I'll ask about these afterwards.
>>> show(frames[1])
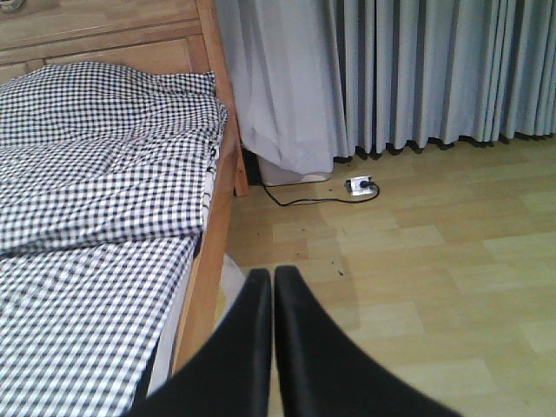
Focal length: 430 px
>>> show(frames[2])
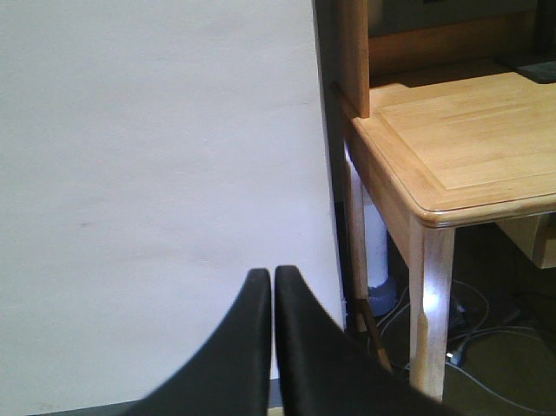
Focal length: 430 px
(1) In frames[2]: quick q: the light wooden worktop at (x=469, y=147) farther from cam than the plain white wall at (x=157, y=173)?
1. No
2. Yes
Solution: 1
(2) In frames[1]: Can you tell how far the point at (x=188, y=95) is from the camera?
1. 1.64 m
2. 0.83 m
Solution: 1
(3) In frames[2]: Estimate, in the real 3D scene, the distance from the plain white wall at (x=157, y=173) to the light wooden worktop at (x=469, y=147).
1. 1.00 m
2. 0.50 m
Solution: 2
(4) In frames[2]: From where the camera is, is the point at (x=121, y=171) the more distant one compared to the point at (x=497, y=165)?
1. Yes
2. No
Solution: 1
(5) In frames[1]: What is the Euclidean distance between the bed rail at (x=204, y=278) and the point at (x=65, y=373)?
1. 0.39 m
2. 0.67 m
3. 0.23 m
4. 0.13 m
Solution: 1
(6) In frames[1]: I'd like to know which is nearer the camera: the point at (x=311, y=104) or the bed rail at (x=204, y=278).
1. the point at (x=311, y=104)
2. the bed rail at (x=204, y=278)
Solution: 2
